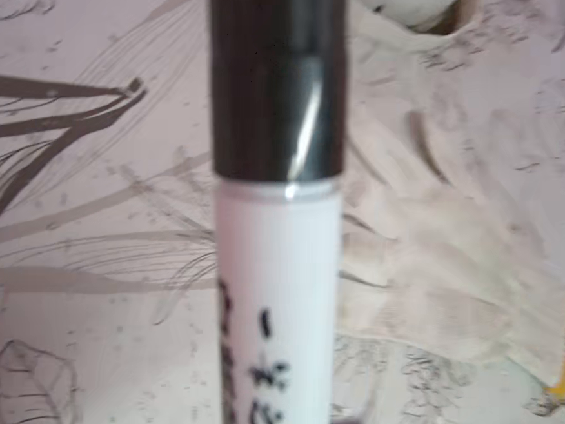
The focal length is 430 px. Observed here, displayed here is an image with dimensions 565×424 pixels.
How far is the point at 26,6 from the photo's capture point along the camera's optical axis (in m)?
0.21

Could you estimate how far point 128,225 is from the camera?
7.83 inches

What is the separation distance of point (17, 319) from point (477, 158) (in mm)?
295

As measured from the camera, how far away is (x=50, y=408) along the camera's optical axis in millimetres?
163

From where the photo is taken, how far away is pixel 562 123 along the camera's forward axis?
37.3 cm

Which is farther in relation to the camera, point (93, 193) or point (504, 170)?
point (504, 170)

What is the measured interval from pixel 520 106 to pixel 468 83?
2.10 inches

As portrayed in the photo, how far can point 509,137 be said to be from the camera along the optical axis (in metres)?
0.34

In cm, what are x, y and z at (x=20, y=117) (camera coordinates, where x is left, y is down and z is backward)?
(11.7, -3.9, -19.6)

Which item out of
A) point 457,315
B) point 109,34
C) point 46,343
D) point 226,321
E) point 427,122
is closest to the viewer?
point 226,321

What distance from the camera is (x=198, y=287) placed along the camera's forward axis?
0.20m

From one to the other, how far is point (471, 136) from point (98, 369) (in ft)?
0.92

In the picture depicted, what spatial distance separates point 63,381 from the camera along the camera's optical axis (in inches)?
6.59

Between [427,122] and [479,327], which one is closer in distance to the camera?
[479,327]

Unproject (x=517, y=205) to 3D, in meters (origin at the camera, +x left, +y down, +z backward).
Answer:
(-0.168, -0.003, -0.318)

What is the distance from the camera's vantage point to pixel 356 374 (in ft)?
0.73

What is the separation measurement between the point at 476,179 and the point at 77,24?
0.26 metres
